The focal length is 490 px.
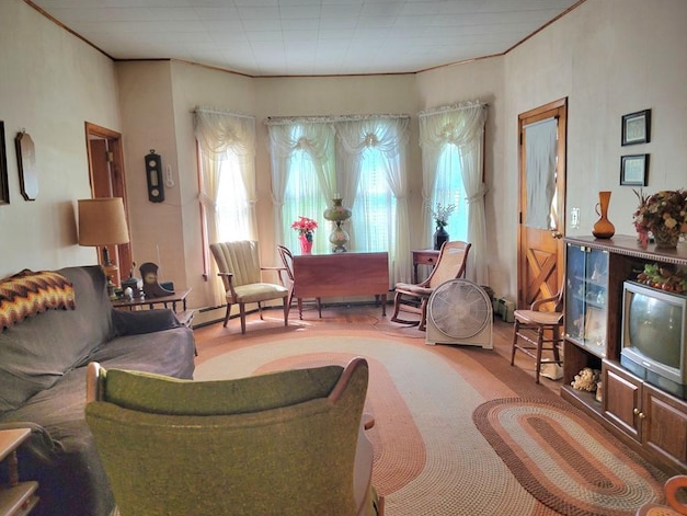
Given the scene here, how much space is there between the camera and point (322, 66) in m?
5.16

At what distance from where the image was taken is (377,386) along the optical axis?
11.0ft

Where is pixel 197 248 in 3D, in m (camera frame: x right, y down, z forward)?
(-1.51, -0.10, 5.03)

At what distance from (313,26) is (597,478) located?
3608 millimetres

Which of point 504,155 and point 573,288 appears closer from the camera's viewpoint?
point 573,288

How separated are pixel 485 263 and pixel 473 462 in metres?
3.11

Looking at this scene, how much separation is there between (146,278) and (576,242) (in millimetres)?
3110

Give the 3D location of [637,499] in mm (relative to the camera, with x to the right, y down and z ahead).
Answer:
(1261, 1035, 2084)

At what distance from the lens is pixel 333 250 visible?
5484mm

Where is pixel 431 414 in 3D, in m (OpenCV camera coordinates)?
(0.53, 0.95, 2.93)

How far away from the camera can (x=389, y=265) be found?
5711mm

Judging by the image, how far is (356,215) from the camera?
18.6ft

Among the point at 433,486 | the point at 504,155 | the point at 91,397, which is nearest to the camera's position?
the point at 91,397

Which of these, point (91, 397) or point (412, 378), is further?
point (412, 378)

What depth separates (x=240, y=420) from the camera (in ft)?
3.76

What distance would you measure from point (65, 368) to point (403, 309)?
10.5 ft

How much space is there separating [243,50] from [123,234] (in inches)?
82.0

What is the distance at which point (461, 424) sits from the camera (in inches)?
110

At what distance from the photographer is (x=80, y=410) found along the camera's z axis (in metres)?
2.06

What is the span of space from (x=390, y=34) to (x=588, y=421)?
10.9 ft

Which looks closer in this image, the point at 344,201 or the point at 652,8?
the point at 652,8

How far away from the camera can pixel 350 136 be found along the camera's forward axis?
5.54m

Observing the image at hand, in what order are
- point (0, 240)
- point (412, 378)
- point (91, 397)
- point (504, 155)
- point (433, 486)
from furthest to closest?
1. point (504, 155)
2. point (412, 378)
3. point (0, 240)
4. point (433, 486)
5. point (91, 397)
